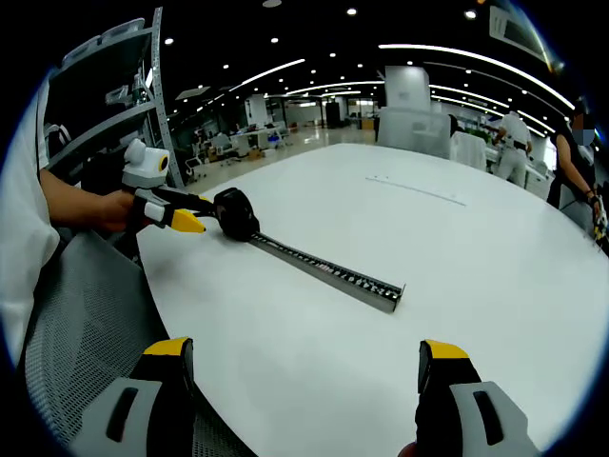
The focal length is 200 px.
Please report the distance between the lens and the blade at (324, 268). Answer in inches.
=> 10 inches
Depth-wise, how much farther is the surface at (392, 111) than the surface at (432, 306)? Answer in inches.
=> 31 inches
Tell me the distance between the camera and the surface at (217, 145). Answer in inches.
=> 176 inches
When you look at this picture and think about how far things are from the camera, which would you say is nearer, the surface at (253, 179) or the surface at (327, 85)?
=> the surface at (253, 179)
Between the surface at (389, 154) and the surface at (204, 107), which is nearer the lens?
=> the surface at (389, 154)
